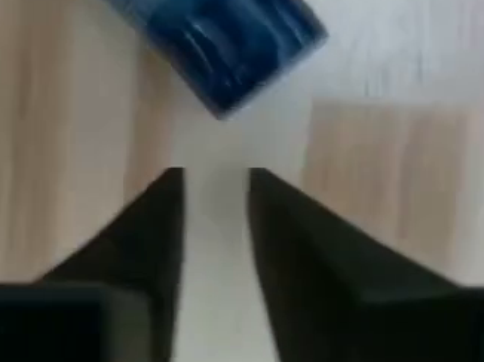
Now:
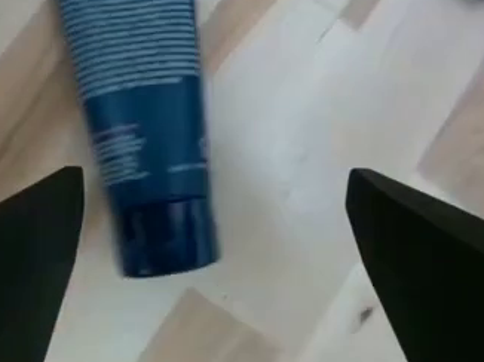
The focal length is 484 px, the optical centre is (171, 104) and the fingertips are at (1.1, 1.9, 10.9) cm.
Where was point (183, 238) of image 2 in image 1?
[265, 19]
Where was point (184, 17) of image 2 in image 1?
out of view
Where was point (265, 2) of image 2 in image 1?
out of view
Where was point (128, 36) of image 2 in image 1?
out of view
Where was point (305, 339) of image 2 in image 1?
out of view
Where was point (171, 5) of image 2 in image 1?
out of view
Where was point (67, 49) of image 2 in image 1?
out of view
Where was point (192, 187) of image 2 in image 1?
out of view
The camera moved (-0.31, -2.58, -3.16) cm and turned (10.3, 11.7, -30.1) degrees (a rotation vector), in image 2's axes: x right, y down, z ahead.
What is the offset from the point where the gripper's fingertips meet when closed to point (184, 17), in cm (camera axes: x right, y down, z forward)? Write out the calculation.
In image 1: out of view, so can't triangulate
Depth ≈ 13.8 cm
Right of the camera = (x - centre x) * depth / focal length = (184 - 171) * 13.8 / 484 = 0.4 cm
Down from the camera = (y - centre y) * depth / focal length = (17 - 104) * 13.8 / 484 = -2.5 cm
From the fingertips = (right, down, depth) - fingertips = (0.4, -2.5, 13.8) - (1.1, 1.9, 10.9) = (-0.7, -4.4, 2.9) cm
Would closing now pinch that exact spot? no
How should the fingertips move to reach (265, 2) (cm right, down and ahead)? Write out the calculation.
In image 1: out of view, so can't triangulate
Depth ≈ 15.2 cm
Right of the camera = (x - centre x) * depth / focal length = (265 - 171) * 15.2 / 484 = 3.0 cm
Down from the camera = (y - centre y) * depth / focal length = (2 - 104) * 15.2 / 484 = -3.2 cm
From the fingertips = (right, down, depth) - fingertips = (3.0, -3.2, 15.2) - (1.1, 1.9, 10.9) = (1.9, -5.1, 4.3) cm
Would closing now pinch that exact spot? no
